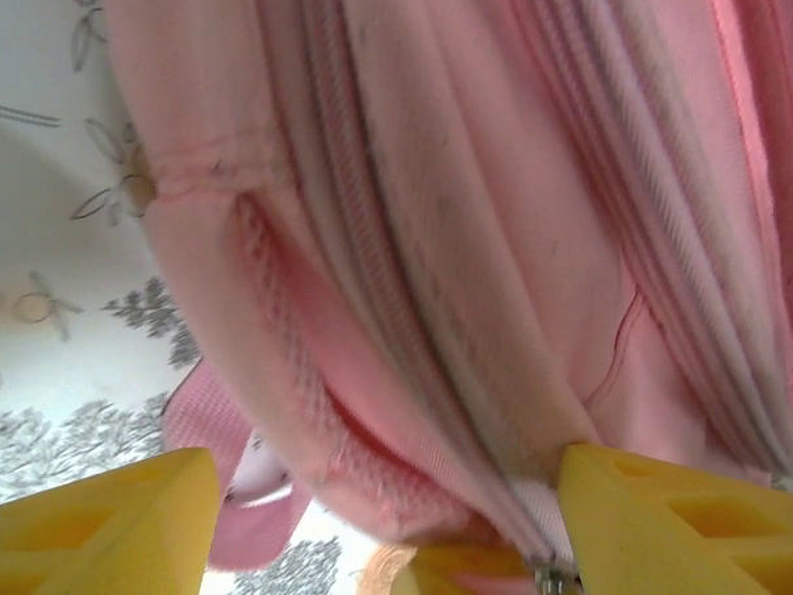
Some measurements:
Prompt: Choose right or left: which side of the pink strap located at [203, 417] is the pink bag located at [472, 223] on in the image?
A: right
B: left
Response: A: right

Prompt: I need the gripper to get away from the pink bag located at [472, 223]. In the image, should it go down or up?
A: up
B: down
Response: B: down

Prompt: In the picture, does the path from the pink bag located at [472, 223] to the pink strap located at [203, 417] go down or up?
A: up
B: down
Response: B: down

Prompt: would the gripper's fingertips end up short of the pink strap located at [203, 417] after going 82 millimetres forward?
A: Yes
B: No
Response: B: No

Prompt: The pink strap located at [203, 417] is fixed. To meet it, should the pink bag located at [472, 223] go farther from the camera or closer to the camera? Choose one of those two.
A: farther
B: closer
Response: A: farther

